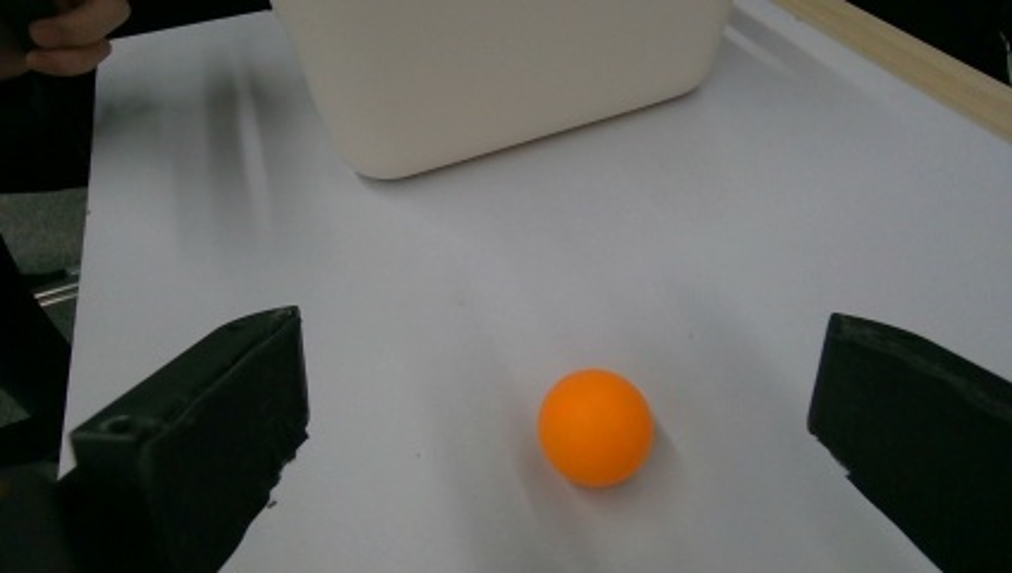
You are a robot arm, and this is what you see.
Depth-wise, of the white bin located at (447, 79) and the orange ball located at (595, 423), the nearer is the orange ball.
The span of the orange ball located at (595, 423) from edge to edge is 1.5 inches.
